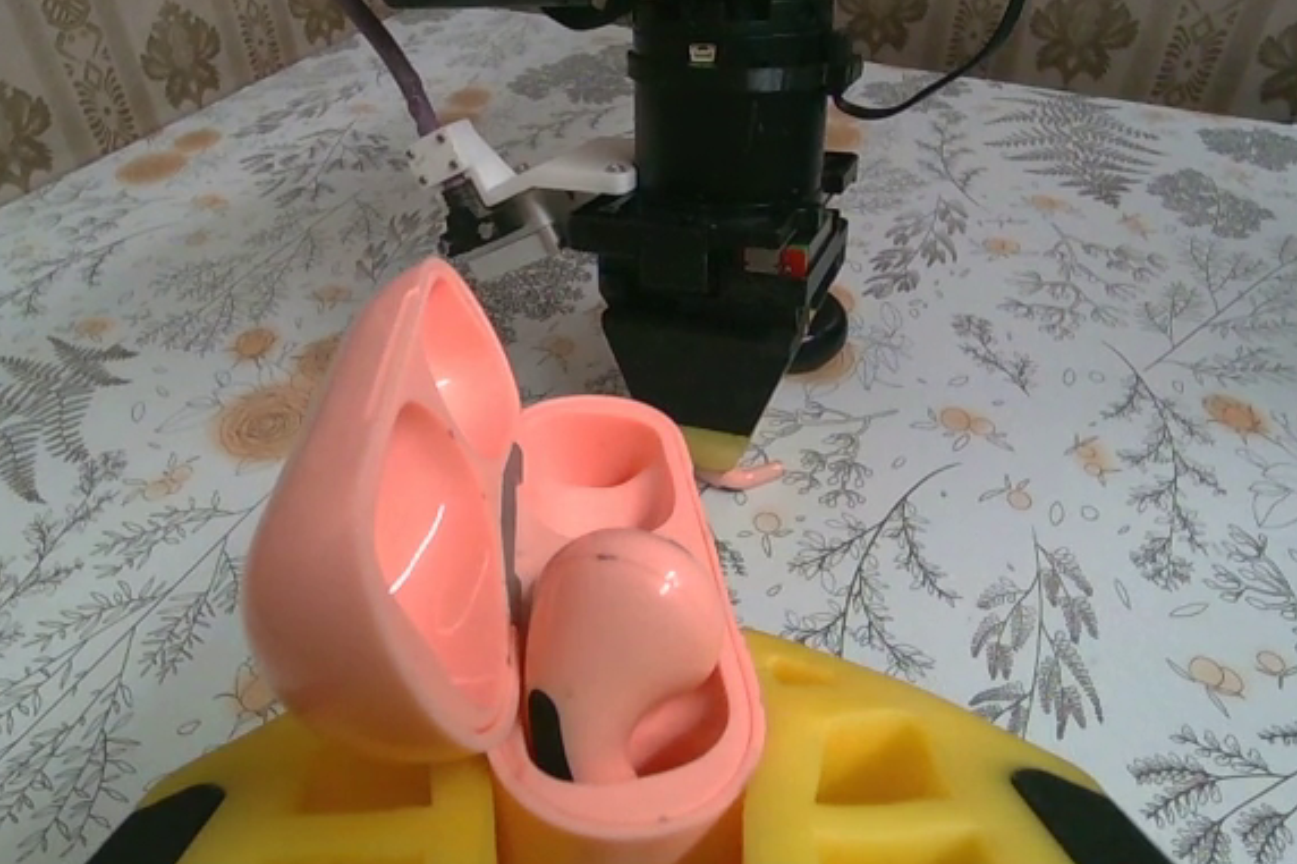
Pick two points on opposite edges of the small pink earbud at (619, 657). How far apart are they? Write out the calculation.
Real span ≈ 1.4 cm
Opposite edges: (526, 643), (710, 671)
Span in pixels = √((710 - 526)² + (671 - 643)²) = 186 px
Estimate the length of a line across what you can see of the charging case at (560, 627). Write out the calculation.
Real span ≈ 4.0 cm
Opposite edges: (303, 433), (752, 772)
Span in pixels = √((752 - 303)² + (772 - 433)²) = 563 px
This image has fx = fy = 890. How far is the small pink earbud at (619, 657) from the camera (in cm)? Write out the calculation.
Depth = focal length · real span / span in pixels = 890 · 1.4 / 186 = 6.7 cm
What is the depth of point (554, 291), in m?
0.416
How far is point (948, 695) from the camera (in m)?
0.250
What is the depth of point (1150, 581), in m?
0.279
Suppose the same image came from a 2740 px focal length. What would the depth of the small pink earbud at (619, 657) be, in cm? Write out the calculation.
Depth = focal length · real span / span in pixels = 2740 · 1.4 / 186 = 20.6 cm
